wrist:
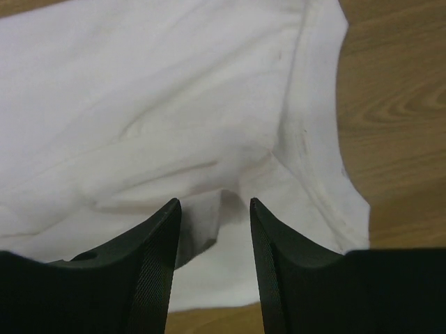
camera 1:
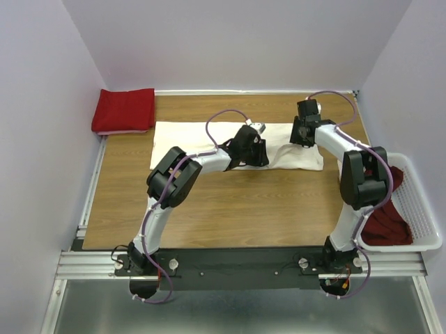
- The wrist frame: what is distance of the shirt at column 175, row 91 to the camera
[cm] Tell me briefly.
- 18.4 cm or so.
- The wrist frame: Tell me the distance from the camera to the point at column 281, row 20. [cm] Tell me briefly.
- Around 17.1 cm.
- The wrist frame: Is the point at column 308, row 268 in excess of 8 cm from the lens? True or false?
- False
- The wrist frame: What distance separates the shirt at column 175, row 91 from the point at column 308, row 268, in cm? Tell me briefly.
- About 16.2 cm.
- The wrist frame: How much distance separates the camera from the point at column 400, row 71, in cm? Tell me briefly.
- Maybe 18.1 cm.
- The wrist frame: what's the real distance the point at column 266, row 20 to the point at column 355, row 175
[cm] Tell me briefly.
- Somewhere around 12.2 cm.
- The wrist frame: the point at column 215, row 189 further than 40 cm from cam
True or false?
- False
